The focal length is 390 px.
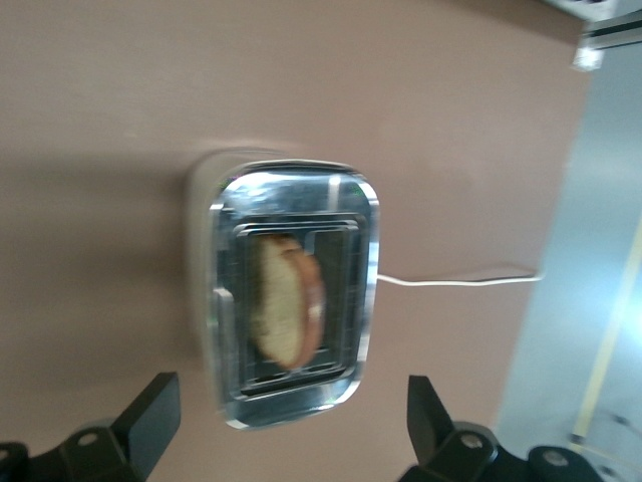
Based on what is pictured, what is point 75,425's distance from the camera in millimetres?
471

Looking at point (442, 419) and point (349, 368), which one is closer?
point (442, 419)

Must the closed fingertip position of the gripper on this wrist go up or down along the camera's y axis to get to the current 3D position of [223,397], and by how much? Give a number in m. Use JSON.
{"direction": "down", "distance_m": 0.076}

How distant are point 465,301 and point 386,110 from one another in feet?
1.23

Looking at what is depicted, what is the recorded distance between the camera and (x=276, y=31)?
0.45 m

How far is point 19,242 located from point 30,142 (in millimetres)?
104

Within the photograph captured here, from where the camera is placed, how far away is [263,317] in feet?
1.10

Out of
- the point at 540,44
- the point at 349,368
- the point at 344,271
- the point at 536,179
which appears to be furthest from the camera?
the point at 536,179

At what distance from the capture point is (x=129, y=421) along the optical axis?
0.378 ft

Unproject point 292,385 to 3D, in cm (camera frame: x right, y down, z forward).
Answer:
(-3.0, 13.6, 36.9)

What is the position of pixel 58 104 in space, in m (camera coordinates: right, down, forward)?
(-0.265, -0.138, 0.385)

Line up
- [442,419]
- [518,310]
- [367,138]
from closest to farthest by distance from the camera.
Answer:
[442,419], [367,138], [518,310]

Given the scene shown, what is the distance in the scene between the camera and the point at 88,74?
1.276 feet

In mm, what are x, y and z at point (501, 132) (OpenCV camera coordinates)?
(293, -182, 636)

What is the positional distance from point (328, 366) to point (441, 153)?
37.8cm

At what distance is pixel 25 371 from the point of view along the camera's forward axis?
433 mm

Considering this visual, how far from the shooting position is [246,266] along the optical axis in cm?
31.9

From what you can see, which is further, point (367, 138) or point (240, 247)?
point (367, 138)

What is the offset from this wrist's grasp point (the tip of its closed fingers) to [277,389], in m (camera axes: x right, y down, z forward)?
(-0.033, 0.078, 0.200)

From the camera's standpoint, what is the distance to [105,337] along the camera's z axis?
18.10 inches

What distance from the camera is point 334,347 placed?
1.300 feet

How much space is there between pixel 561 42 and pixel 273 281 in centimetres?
65.6

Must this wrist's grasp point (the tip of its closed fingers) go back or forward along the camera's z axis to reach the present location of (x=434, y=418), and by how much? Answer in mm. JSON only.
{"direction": "back", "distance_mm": 47}

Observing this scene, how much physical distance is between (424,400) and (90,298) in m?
0.44

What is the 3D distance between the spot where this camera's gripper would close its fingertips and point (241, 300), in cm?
17.1

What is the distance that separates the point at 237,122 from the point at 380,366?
1.484 feet

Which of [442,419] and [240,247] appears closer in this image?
[442,419]
